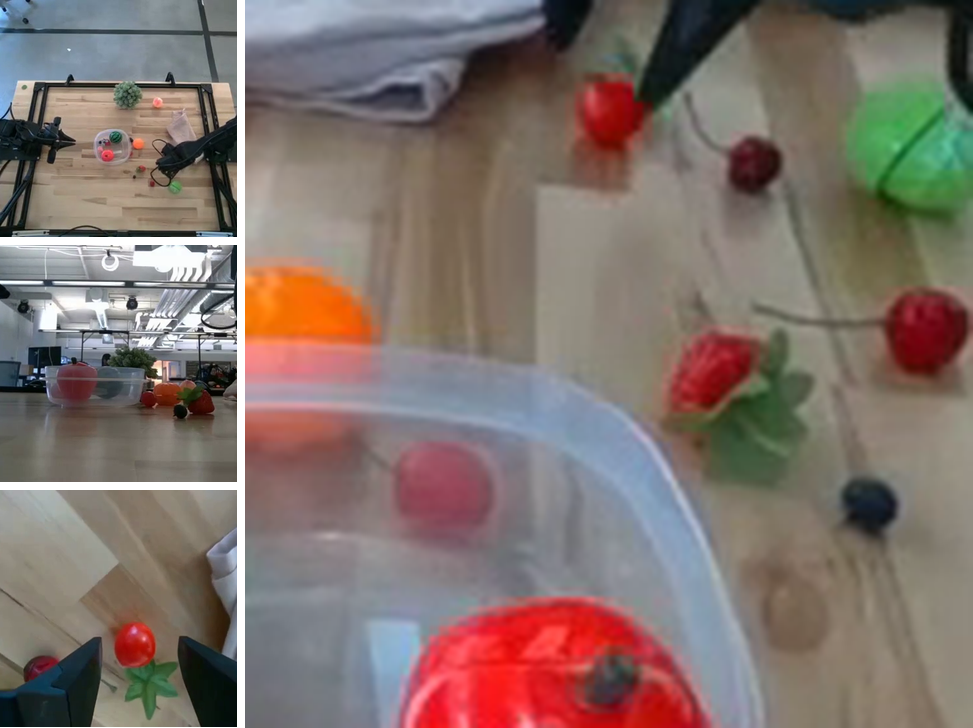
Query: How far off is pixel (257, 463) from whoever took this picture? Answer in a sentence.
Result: Along the camera's viewing axis, pixel (257, 463) is 38.3 cm out.
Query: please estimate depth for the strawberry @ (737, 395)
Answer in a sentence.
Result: The strawberry @ (737, 395) has a depth from the camera of 43.1 cm.
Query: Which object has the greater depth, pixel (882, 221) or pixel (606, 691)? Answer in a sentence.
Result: Comparing pixel (882, 221) with pixel (606, 691), the object at greater depth is pixel (882, 221).
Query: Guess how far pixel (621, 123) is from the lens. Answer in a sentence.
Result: The scene depth at pixel (621, 123) is 58.1 cm.
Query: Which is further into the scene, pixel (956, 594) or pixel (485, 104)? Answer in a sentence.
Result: Of pixel (956, 594) and pixel (485, 104), the one farther from the camera is pixel (485, 104).
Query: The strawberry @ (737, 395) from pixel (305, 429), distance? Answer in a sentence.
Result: Pixel (305, 429) lies at a distance from the strawberry @ (737, 395) of about 12.1 cm.
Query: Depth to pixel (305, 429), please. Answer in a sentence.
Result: The photo places pixel (305, 429) at a depth of 37.7 cm.
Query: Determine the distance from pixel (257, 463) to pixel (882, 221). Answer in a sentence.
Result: The distance of pixel (257, 463) from pixel (882, 221) is about 26.8 cm.
